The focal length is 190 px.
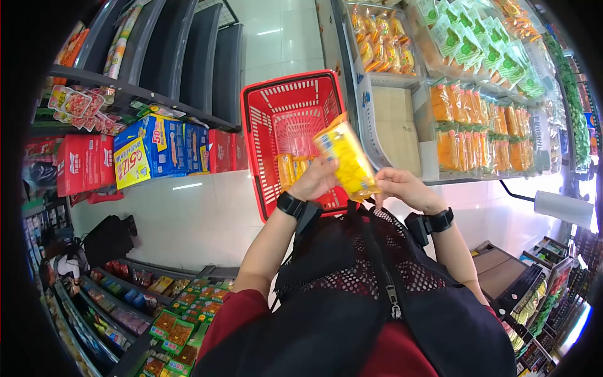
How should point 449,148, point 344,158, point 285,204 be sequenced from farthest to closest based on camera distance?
point 449,148, point 285,204, point 344,158

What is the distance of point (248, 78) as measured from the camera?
4.405ft

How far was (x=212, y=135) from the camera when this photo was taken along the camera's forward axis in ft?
2.883

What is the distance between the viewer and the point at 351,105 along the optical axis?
22.05 inches

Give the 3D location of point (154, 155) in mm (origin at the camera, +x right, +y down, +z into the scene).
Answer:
(-570, -144, 485)

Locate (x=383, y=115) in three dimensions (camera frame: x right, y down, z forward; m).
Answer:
(0.206, -0.253, 0.539)

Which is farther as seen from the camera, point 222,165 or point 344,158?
point 222,165

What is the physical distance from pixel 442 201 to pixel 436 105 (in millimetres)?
309

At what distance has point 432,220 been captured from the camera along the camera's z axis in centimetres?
31.7

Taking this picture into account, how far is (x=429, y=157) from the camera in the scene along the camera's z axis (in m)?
0.503

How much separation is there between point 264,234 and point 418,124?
1.817 ft

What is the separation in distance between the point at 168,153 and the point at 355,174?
689mm

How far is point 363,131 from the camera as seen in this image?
0.572 meters

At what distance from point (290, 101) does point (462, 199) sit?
177.0cm

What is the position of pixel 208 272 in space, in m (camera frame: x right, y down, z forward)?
(-0.950, 0.666, 1.401)

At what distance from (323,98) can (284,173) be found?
344mm

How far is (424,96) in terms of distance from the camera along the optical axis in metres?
0.452

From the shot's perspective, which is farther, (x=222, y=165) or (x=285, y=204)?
(x=222, y=165)

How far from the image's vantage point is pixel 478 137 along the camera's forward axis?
0.406 m

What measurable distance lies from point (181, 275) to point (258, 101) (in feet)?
5.562

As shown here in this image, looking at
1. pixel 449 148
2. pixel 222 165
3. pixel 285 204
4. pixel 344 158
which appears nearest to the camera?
pixel 344 158

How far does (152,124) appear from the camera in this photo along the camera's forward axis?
18.19 inches

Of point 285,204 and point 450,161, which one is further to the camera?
point 450,161
